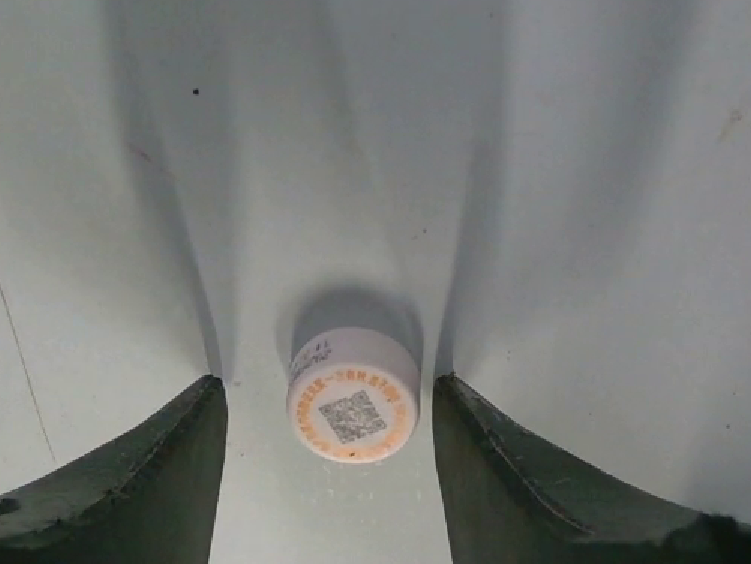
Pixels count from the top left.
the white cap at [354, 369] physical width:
0.028 metres
